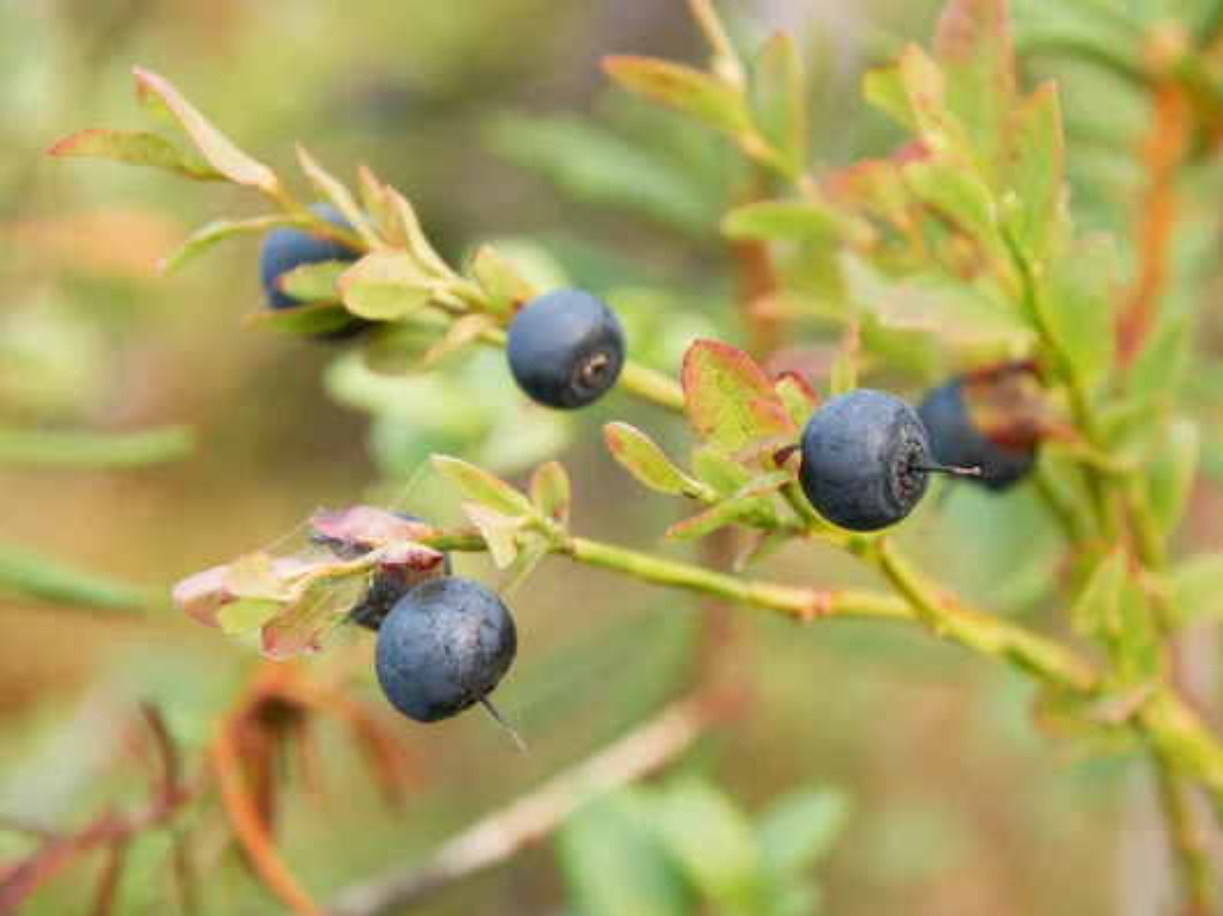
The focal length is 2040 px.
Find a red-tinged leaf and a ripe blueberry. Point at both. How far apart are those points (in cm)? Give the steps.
Red-tinged leaf: pixel (1032, 167), depth: about 12.7 cm
Ripe blueberry: pixel (864, 460), depth: about 11.0 cm
Gap in the image plane: about 2.2 cm
Depth gap = 12.7 - 11.0 = 1.7 cm
Distance = sqrt(gap in the image plane^2 + depth gap^2) = sqrt(2.2^2 + 1.7^2) = 2.8 cm
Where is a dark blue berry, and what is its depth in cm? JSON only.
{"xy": [444, 649], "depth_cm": 11.1}
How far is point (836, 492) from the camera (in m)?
0.111
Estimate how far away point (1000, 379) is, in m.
0.141
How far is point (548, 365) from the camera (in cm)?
12.2
